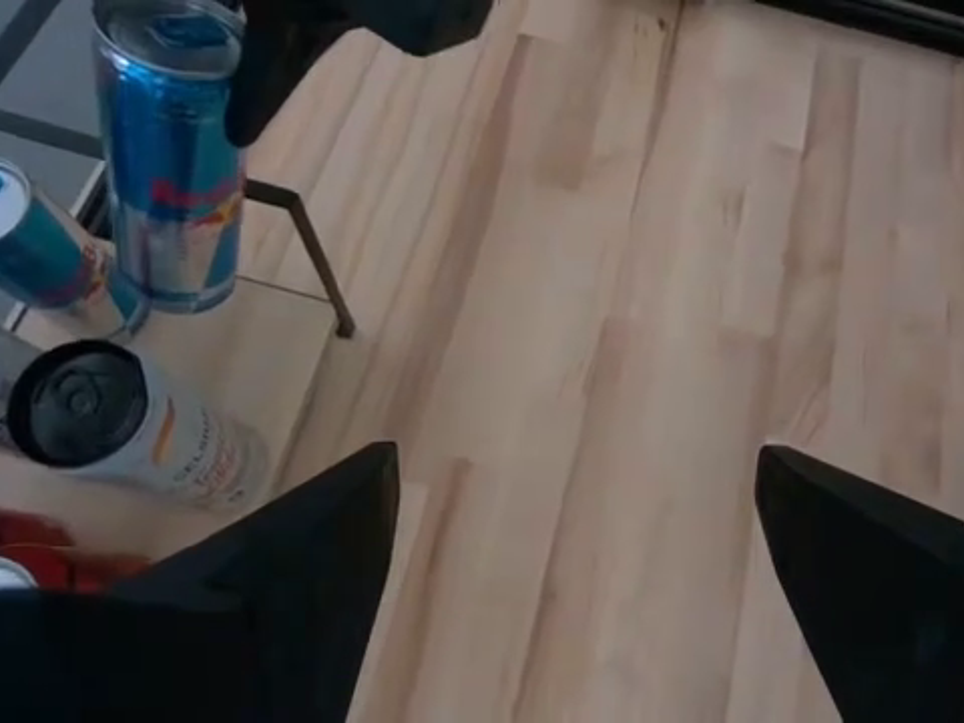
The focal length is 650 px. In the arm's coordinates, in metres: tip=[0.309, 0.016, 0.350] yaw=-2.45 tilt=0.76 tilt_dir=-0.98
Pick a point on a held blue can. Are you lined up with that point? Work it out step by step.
Held blue can: pixel (171, 169)
Going straight down, the gripper lands at: (506, 607)
Gap right in the picture: about -0.141 m
Gap up in the picture: about 0.144 m
Picture right, in the arm's axes = (cos(yaw), sin(yaw)) = (cos(-2.45), sin(-2.45)) = (-0.770, -0.638)
Picture up, in the arm's axes = (-sin(yaw), cos(yaw)) = (0.638, -0.770)
Move = gap right * picture right + gap up * picture up = -0.141 * (-0.770, -0.638) + 0.144 * (0.638, -0.770) = (0.200, -0.021) m
Goal = tip + move = (0.309, 0.016) + (0.200, -0.021) = (0.509, -0.005) m
Distance to move = sqrt(0.200^2 + (-0.021)^2) = 0.201 m
Lined up (within 0.02 m)? 0.201 >= 0.02, so no
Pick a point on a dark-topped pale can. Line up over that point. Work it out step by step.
Dark-topped pale can: pixel (135, 420)
Going straight down, the gripper lands at: (506, 607)
Gap right in the picture: about -0.160 m
Gap up in the picture: about 0.060 m
Picture right, in the arm's axes = (cos(yaw), sin(yaw)) = (cos(-2.45), sin(-2.45)) = (-0.770, -0.638)
Picture up, in the arm's axes = (-sin(yaw), cos(yaw)) = (0.638, -0.770)
Move = gap right * picture right + gap up * picture up = -0.160 * (-0.770, -0.638) + 0.060 * (0.638, -0.770) = (0.161, 0.056) m
Goal = tip + move = (0.309, 0.016) + (0.161, 0.056) = (0.470, 0.072) m
Distance to move = sqrt(0.161^2 + 0.056^2) = 0.170 m
Lined up before the move (within 0.02 m)? 0.170 >= 0.02, so no
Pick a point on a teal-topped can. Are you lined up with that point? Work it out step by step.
Teal-topped can: pixel (9, 225)
Going straight down, the gripper lands at: (506, 607)
Gap right in the picture: about -0.246 m
Gap up in the picture: about 0.158 m
Picture right, in the arm's axes = (cos(yaw), sin(yaw)) = (cos(-2.45), sin(-2.45)) = (-0.770, -0.638)
Picture up, in the arm's axes = (-sin(yaw), cos(yaw)) = (0.638, -0.770)
Move = gap right * picture right + gap up * picture up = -0.246 * (-0.770, -0.638) + 0.158 * (0.638, -0.770) = (0.290, 0.035) m
Goal = tip + move = (0.309, 0.016) + (0.290, 0.035) = (0.599, 0.051) m
Distance to move = sqrt(0.290^2 + 0.035^2) = 0.292 m
Lined up (within 0.02 m)? 0.292 >= 0.02, so no
